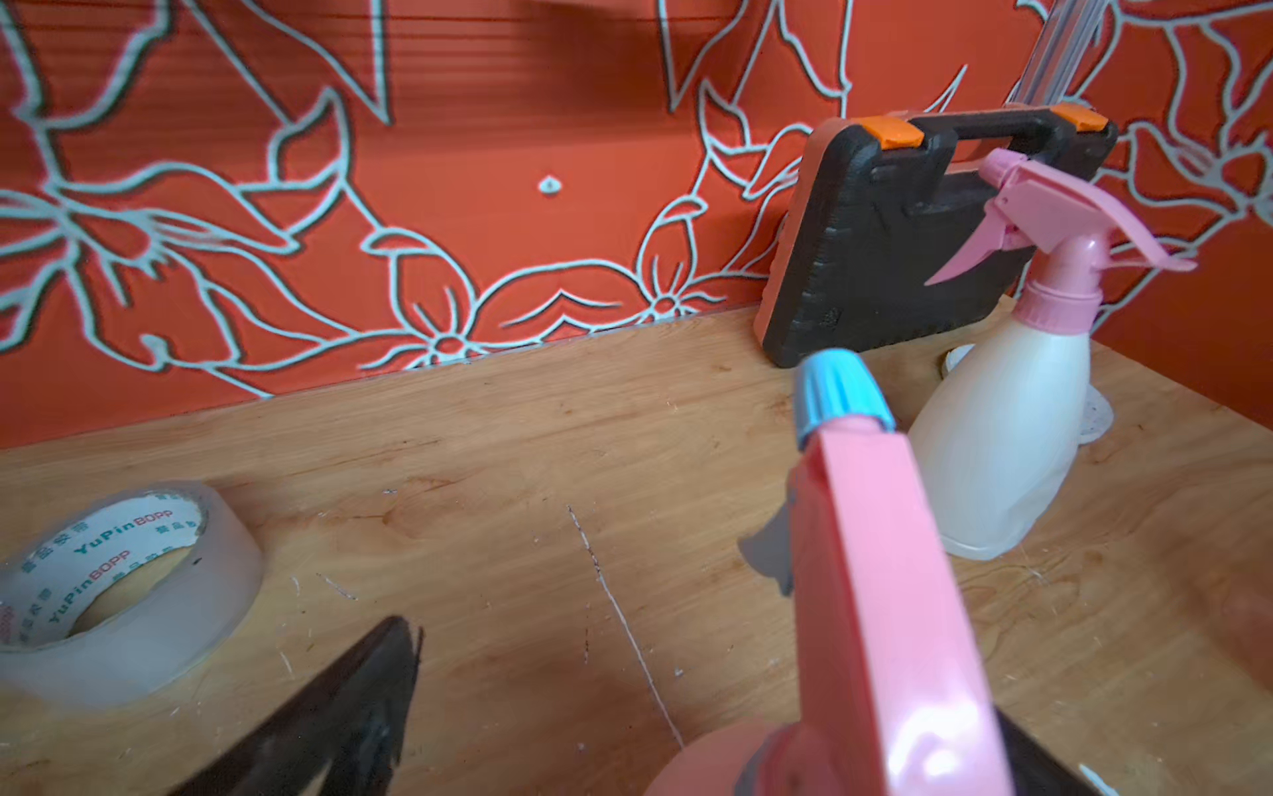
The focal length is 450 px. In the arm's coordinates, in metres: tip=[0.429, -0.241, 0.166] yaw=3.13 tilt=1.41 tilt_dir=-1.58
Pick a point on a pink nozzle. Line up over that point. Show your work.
Pink nozzle: pixel (1055, 207)
Spot straight below the gripper: below the image
Offset right in the image ~ 0.186 m
Offset up in the image ~ 0.160 m
Image right, in the arm's axes = (cos(yaw), sin(yaw)) = (cos(3.13), sin(3.13)) = (-1.000, 0.012)
Image up, in the arm's axes = (-sin(yaw), cos(yaw)) = (-0.012, -1.000)
Move = offset right * image right + offset up * image up = 0.186 * (-1.000, 0.012) + 0.160 * (-0.012, -1.000) = (-0.188, -0.158) m
New position = tip + move = (0.429, -0.241) + (-0.188, -0.158) = (0.241, -0.399) m
Length of the move = sqrt((-0.188)**2 + (-0.158)**2) = 0.246 m
Lined up before the move (within 0.02 m)? 0.246 >= 0.02, so no
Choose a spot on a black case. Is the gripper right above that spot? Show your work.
Black case: pixel (896, 276)
Spot straight below the gripper: below the image
Offset right in the image ~ 0.208 m
Offset up in the image ~ 0.297 m
Image right, in the arm's axes = (cos(yaw), sin(yaw)) = (cos(3.13), sin(3.13)) = (-1.000, 0.012)
Image up, in the arm's axes = (-sin(yaw), cos(yaw)) = (-0.012, -1.000)
Move = offset right * image right + offset up * image up = 0.208 * (-1.000, 0.012) + 0.297 * (-0.012, -1.000) = (-0.212, -0.295) m
New position = tip + move = (0.429, -0.241) + (-0.212, -0.295) = (0.217, -0.536) m
Length of the move = sqrt((-0.212)**2 + (-0.295)**2) = 0.363 m
Lined up (within 0.02 m)? 0.363 >= 0.02, so no
